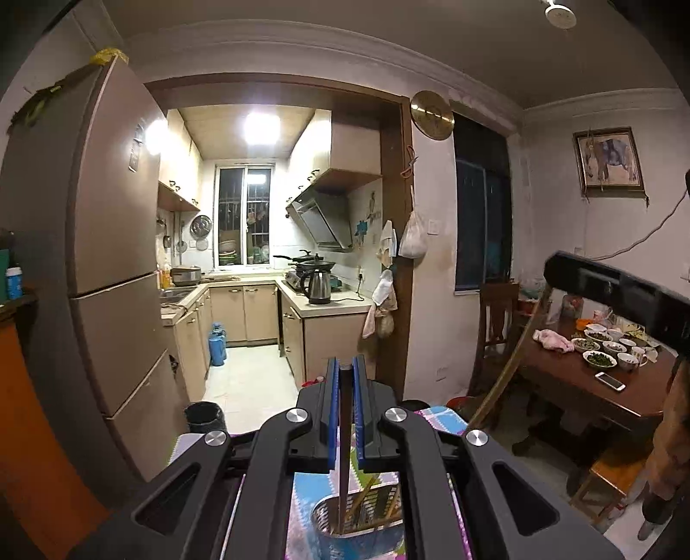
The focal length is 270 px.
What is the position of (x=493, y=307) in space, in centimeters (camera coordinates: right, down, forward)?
(112.7, 10.4, 179.2)

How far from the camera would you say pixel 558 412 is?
1.229 meters

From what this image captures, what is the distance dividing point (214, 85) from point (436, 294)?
1800mm

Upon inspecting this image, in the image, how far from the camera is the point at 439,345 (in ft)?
5.525

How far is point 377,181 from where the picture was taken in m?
1.750

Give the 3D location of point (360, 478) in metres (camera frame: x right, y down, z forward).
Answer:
(0.034, 0.392, 0.465)

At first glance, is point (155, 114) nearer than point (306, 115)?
Yes

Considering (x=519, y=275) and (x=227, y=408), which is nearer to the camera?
(x=227, y=408)

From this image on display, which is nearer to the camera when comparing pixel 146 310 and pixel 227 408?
pixel 146 310

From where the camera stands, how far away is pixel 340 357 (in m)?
1.758

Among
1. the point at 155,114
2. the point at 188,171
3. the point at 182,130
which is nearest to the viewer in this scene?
the point at 155,114

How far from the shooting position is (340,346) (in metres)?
1.738

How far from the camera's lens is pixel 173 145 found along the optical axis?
149.6 centimetres

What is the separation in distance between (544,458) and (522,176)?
2.265 metres

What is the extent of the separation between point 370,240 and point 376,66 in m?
1.261

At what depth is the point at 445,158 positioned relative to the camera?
1.466m

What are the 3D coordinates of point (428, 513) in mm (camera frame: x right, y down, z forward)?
(19, 49, 42)

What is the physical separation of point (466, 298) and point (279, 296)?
189.2 cm

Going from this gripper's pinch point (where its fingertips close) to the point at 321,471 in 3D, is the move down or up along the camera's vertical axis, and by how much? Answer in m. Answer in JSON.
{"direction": "down", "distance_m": 0.020}

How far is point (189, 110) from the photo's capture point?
59.39 inches

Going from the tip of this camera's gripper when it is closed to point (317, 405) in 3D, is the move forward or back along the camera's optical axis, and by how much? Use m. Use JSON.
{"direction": "back", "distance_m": 0.041}

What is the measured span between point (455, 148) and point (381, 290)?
3.873 feet

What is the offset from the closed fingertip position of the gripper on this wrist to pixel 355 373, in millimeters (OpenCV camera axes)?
(5, -1, -23)

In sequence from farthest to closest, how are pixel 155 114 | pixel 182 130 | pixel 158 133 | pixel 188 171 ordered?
pixel 188 171
pixel 182 130
pixel 158 133
pixel 155 114

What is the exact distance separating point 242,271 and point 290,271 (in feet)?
3.149

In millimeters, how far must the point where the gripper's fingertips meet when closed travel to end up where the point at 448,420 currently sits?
685

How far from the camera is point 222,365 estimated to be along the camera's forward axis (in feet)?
8.100
